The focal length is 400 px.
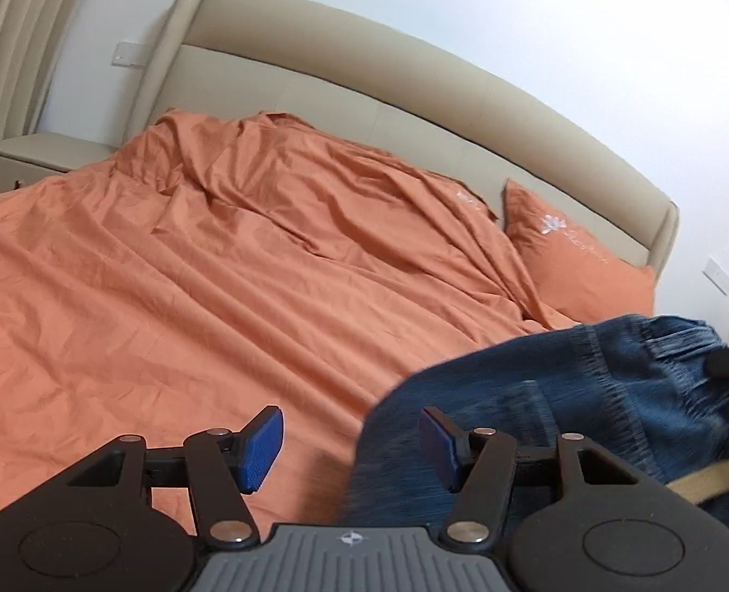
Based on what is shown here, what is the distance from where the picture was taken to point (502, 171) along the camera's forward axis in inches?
45.48

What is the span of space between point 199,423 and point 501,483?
264 millimetres

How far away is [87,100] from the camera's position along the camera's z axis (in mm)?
1055

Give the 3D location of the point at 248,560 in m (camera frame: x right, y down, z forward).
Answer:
(-0.018, 0.040, 0.050)

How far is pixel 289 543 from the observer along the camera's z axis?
0.056 m

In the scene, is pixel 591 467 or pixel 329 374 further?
pixel 329 374

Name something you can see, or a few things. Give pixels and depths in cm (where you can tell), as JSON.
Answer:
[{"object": "beige nightstand", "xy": [46, 157], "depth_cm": 84.7}, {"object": "beige headboard", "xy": [402, 92], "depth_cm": 106.3}, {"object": "orange duvet", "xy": [186, 281]}]

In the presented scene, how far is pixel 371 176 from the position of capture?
2.745ft

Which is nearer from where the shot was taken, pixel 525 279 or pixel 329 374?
pixel 329 374

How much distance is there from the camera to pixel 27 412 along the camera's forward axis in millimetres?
206

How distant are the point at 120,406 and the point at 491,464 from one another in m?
0.279

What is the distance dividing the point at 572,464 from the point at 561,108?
1406mm

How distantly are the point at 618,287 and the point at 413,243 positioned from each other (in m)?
0.738

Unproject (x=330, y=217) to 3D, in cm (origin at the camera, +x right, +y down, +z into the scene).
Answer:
(-6.4, -15.1, 77.1)

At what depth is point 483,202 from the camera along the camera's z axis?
108.6 cm

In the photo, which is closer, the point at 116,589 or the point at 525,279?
the point at 116,589

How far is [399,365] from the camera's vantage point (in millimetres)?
474

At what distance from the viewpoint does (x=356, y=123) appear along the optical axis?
1055mm
